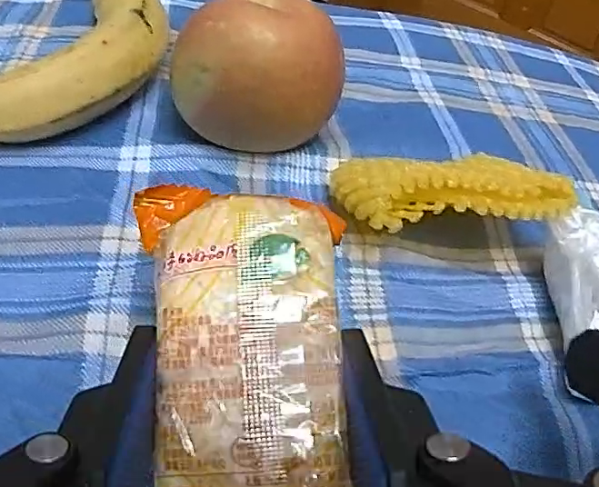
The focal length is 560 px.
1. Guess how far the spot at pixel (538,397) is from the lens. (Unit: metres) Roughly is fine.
0.17 m
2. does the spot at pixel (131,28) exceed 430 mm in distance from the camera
Nope
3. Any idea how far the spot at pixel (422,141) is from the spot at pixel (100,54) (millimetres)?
151 mm
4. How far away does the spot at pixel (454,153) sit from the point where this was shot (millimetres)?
259 mm
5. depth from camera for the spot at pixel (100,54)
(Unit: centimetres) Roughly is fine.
20 cm
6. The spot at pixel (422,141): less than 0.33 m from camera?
Yep
